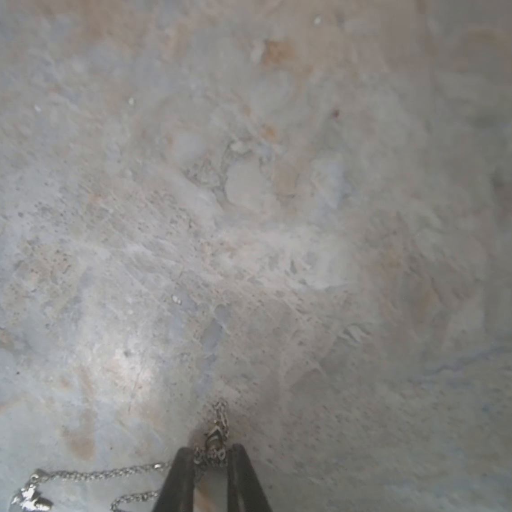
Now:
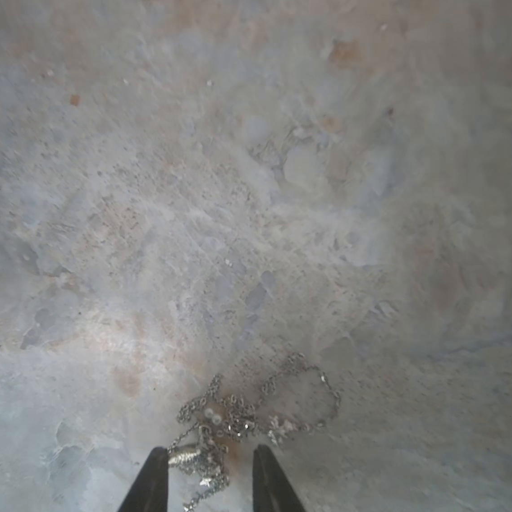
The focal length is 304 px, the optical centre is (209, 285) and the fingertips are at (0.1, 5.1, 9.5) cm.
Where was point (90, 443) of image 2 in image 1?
out of view
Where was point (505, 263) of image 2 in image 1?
[480, 269]
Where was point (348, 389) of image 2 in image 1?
[324, 425]
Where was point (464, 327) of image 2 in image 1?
[444, 344]
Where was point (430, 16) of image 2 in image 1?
[367, 3]
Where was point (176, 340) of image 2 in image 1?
[129, 391]
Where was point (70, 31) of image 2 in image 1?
out of view
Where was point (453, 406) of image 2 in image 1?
[441, 432]
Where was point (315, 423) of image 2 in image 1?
[293, 467]
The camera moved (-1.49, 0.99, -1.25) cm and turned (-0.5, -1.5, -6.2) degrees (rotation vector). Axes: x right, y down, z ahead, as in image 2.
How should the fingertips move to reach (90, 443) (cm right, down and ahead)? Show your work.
In image 1: out of view, so can't triangulate
Depth by eye ≈ 12.5 cm
Right of the camera ≈ -4.9 cm
Down from the camera ≈ 6.0 cm
Offset = (right, down, depth) − fingertips = (-4.9, 6.0, 12.5) − (0.1, 5.1, 9.5) = (-5.0, 0.9, 3.0) cm
Would closing now pinch that exact spot? no
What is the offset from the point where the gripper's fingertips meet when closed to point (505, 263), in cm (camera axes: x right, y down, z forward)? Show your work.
In image 1: (480, 269)
Lens distortion: small
Without the rotation = (480, 269) rotated by (0.5, 1.5, 6.2) degrees = (495, 296)
Parallax in y = 296 − 263 = 33 px
Pixels from centre = 296 − 285 = 11 px
Depth = (focal length × move down − pixels from centre × move ahead) ÷ parallax = (304 × 0.99 − 11 × (-1.25)) ÷ 33 = (300.96 − (-13.75)) ÷ 33 = 314.71 ÷ 33 = 9.5 cm
Right of the camera = (x − centre x) × depth ÷ focal length = (505 − 209) × 9.5 ÷ 304 = 9.2 cm
Down from the camera = (y − centre y) × depth ÷ focal length = (263 − 285) × 9.5 ÷ 304 = -0.7 cm
Offset = (right, down, depth) − fingertips = (9.2, -0.7, 9.5) − (0.1, 5.1, 9.5) = (9.1, -5.8, 0.0) cm
Would closing now pinch that exact spot? no
